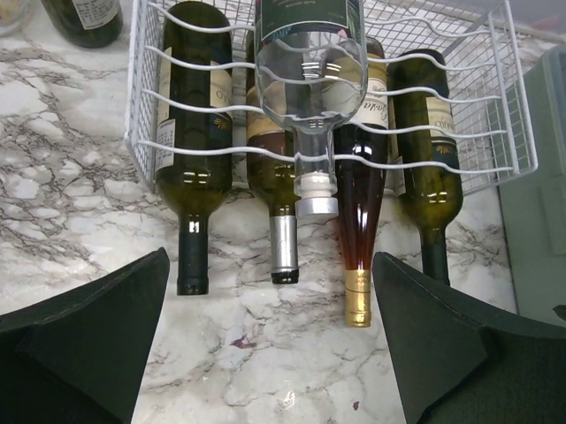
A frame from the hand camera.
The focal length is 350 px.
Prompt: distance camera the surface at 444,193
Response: Around 39.2 cm

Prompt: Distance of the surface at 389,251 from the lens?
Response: Around 43.9 cm

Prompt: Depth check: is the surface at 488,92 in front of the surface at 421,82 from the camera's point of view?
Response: No

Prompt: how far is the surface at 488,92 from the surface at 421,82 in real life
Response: Around 21.1 cm

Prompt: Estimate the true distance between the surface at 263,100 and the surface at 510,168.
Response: Around 26.6 cm

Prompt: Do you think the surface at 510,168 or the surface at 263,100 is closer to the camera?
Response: The surface at 263,100

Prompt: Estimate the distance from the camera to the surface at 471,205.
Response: Around 48.8 cm

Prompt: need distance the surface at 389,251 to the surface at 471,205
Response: Around 15.3 cm

